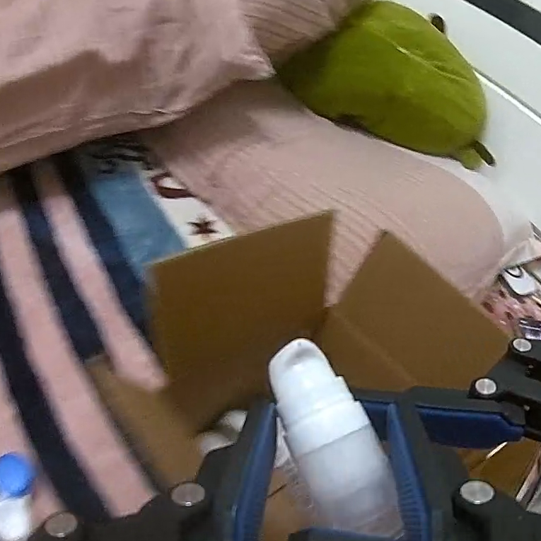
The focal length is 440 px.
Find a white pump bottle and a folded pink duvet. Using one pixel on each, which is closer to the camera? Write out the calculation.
White pump bottle: at (326, 429), depth ~ 11.1 cm
Folded pink duvet: at (1, 54), depth ~ 28.2 cm
Comparison: 11.1 < 28.2
Closer to the camera: white pump bottle
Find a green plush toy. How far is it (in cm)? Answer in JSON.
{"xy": [396, 83], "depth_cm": 56.3}
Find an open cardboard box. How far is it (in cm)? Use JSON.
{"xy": [262, 302], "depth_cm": 25.2}
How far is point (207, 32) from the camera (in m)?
0.401
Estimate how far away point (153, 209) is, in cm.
46.4
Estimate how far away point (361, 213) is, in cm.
45.6
